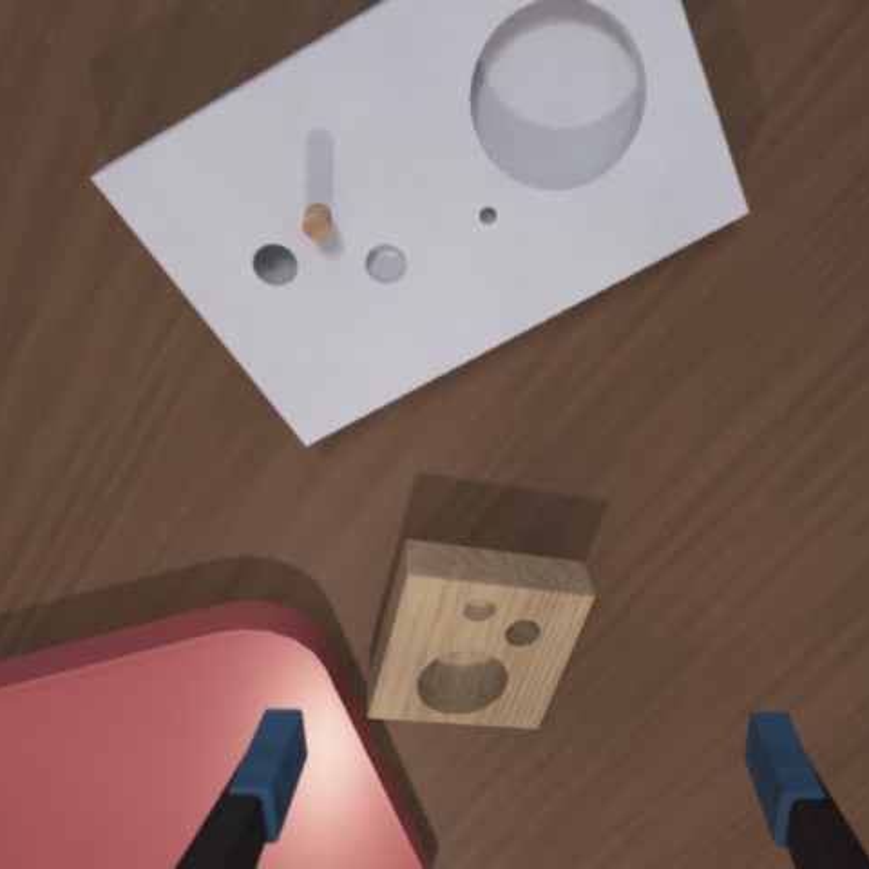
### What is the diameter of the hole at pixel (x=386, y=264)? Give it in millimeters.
11

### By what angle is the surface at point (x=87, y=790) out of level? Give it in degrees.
0

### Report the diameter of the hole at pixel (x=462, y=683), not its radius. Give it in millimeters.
34

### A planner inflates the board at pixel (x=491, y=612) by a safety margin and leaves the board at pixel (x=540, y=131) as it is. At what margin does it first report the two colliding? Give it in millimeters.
57

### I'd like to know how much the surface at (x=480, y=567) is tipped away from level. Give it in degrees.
90

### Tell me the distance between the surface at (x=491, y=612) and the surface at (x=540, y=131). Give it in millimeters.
162

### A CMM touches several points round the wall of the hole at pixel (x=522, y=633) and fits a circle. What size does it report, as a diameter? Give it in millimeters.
13

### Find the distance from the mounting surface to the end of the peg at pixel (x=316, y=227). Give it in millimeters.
10

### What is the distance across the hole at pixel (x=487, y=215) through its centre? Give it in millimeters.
5

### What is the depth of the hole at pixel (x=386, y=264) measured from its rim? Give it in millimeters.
4

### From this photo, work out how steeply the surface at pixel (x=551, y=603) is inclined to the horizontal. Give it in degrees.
0

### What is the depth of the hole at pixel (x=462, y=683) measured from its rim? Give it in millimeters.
11

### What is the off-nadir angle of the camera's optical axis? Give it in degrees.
31

